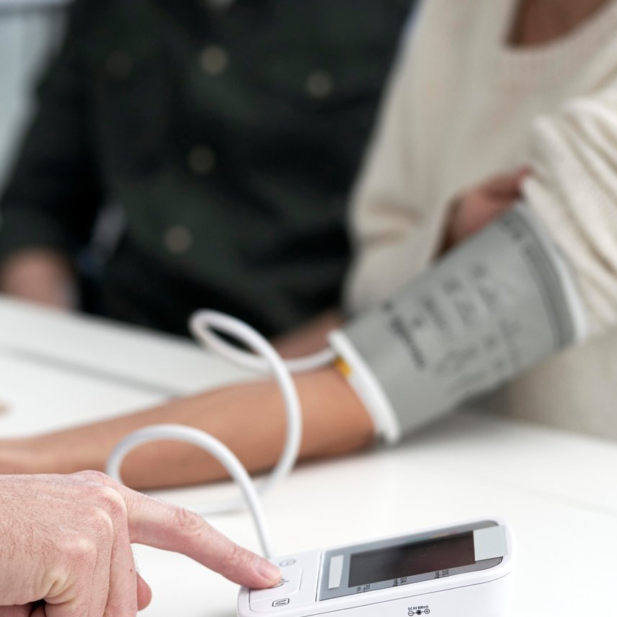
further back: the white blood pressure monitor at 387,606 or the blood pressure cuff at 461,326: the blood pressure cuff
